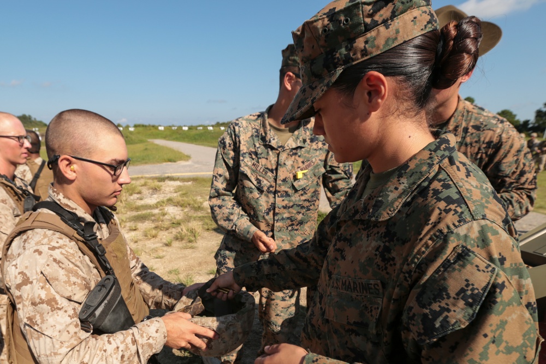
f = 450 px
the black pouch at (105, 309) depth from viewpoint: 42.2 inches
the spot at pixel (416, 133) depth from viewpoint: 35.6 inches
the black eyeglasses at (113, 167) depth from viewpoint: 47.1 inches
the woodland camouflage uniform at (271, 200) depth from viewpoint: 65.5 inches
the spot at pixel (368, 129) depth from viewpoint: 35.2 inches
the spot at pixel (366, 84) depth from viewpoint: 34.0 inches
